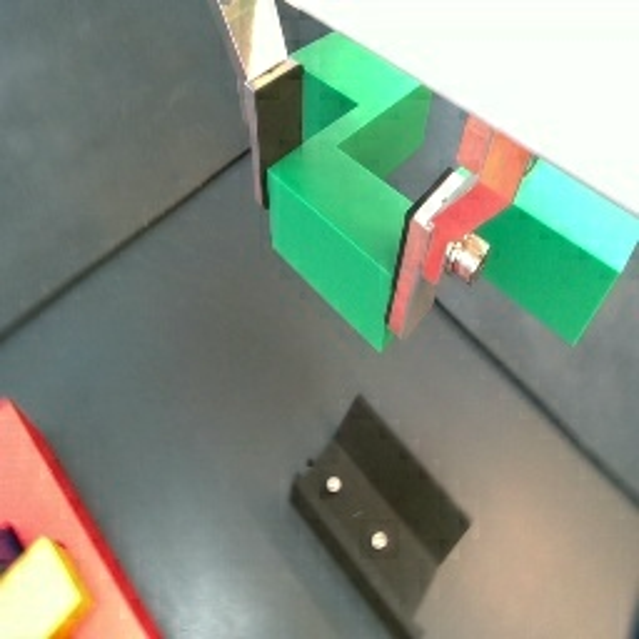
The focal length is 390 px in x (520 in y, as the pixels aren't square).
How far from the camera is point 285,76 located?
0.15 metres

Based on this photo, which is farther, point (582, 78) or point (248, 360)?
point (248, 360)

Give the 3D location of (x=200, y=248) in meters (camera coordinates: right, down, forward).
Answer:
(-0.125, -0.062, 0.439)

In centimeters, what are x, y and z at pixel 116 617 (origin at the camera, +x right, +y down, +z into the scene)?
(-12.3, 14.0, 24.4)

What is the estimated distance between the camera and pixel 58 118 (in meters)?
0.37

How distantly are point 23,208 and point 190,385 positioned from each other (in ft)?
0.66

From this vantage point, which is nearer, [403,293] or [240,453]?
[403,293]

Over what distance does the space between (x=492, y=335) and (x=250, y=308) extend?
259 millimetres

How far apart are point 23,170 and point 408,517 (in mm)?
421

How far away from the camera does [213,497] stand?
0.33m

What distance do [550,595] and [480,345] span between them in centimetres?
18.4

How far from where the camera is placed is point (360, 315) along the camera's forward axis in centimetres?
15.0

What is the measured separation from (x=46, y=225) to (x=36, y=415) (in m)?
0.14

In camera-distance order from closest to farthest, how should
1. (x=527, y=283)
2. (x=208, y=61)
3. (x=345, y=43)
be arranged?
(x=527, y=283) < (x=345, y=43) < (x=208, y=61)

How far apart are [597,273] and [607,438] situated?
0.32 metres

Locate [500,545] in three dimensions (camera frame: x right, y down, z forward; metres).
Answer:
(0.166, 0.148, 0.342)

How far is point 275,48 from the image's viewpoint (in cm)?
14.6

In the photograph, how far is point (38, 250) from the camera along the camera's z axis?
0.37m

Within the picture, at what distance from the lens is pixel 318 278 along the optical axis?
163 mm

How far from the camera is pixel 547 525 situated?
354 millimetres

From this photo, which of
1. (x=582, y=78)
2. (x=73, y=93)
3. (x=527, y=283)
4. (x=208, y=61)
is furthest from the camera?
(x=208, y=61)

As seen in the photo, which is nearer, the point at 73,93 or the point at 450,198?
the point at 450,198

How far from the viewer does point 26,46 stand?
1.162 feet
